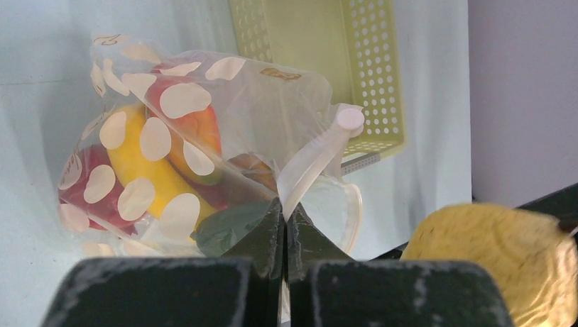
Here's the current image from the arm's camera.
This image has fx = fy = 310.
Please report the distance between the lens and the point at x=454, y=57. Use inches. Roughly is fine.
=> The distance between the lens and the point at x=454, y=57 is 27 in.
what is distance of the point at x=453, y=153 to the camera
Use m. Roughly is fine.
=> The camera is separated from the point at x=453, y=153 by 0.70 m.
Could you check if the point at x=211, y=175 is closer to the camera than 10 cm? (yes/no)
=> No.
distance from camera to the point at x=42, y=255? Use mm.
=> The point at x=42, y=255 has a depth from the camera of 273 mm.
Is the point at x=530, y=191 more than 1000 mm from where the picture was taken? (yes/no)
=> No.
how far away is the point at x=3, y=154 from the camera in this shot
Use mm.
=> Looking through the camera, the point at x=3, y=154 is about 256 mm away.
